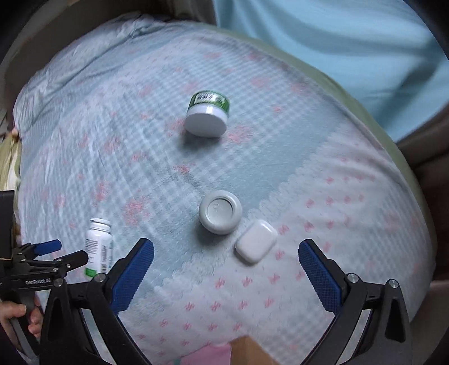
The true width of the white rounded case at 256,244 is 6.1 cm.
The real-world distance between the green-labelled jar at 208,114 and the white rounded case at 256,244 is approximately 19.6 cm.
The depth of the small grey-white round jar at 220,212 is 20.9 cm.
